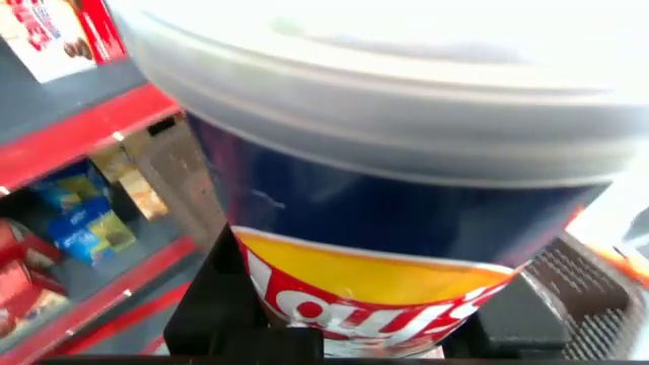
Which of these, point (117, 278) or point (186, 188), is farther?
point (117, 278)

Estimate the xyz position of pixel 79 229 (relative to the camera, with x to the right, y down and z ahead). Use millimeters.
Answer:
(-417, 82, 563)

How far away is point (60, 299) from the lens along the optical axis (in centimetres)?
58.6

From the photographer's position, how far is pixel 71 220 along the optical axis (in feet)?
1.87

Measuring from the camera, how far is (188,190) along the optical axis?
1.411 ft

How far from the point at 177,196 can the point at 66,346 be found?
0.43m

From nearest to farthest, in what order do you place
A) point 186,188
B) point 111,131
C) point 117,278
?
point 111,131 < point 186,188 < point 117,278

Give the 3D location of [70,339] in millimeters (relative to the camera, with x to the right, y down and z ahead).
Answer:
(-451, 281, 586)

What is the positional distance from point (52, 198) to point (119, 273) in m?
0.19

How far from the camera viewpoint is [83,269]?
632 millimetres

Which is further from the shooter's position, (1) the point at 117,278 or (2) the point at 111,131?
(1) the point at 117,278

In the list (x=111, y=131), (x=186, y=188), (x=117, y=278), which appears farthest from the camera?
(x=117, y=278)

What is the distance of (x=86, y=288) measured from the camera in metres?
0.62

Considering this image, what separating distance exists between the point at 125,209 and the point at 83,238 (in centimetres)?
8.5

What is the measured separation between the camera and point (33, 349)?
1.874ft

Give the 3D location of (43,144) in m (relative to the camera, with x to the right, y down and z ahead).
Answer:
(-0.223, -0.030, 0.262)

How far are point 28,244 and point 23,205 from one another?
0.313 ft

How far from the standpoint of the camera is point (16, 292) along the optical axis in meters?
0.52

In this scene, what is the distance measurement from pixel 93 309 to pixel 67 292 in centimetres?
5.8

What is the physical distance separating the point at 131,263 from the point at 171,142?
36.9 centimetres

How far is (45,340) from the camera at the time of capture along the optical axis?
1.899 ft

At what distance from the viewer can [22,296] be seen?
1.733 ft
